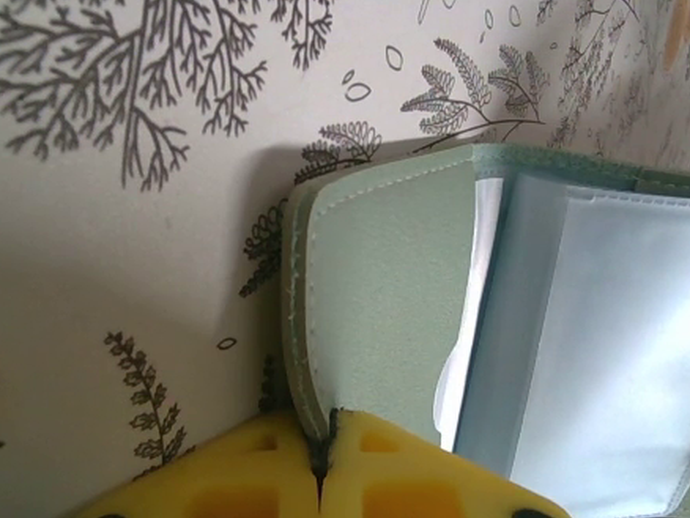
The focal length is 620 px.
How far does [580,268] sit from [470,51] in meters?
0.046

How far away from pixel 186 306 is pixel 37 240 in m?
0.021

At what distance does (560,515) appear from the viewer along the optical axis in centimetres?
6.5

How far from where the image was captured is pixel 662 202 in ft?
0.383

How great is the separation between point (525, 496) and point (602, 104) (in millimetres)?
170

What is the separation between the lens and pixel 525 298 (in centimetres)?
12.4

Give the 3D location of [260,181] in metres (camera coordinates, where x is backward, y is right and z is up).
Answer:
(-0.075, -0.010, 0.010)

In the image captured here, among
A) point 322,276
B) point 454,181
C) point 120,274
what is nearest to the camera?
point 120,274

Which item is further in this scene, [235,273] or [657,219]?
[657,219]

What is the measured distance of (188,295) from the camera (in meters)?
0.070

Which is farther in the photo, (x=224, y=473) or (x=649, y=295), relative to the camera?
(x=649, y=295)

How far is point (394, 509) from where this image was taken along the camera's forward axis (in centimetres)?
7.3

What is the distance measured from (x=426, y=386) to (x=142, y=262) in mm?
67

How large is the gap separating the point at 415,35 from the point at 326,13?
0.024 meters

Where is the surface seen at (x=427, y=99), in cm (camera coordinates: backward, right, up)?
(-10.5, 1.4, 2.7)

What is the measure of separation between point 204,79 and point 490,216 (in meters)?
0.071

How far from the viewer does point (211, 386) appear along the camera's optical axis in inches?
3.08

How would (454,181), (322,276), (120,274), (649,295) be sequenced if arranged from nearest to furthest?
(120,274), (322,276), (454,181), (649,295)

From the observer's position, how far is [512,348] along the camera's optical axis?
130 mm

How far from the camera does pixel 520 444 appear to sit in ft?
0.453

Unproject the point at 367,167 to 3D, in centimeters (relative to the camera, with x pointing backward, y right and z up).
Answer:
(-9.3, 0.3, 1.4)

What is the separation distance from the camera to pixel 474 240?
11.6 cm
